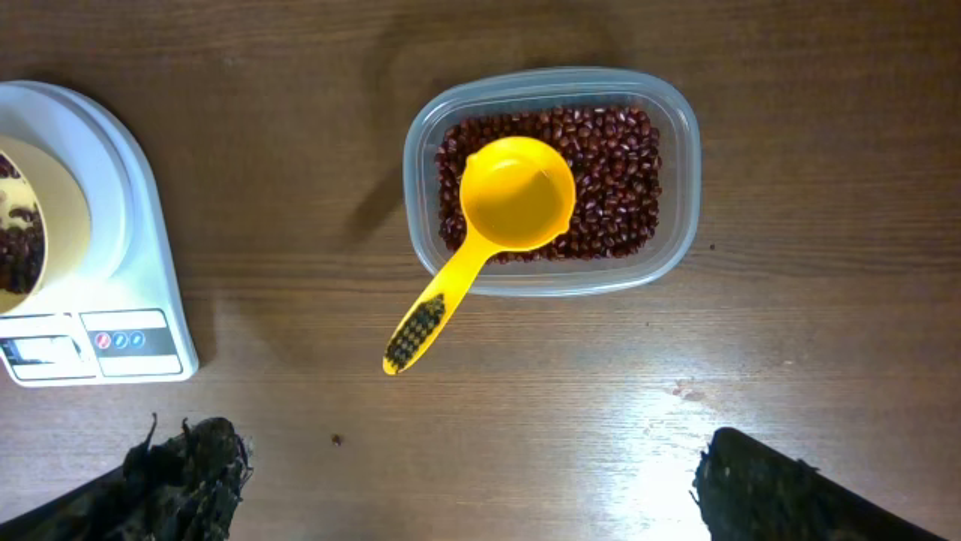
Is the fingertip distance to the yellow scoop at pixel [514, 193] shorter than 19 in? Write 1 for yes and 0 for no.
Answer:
1
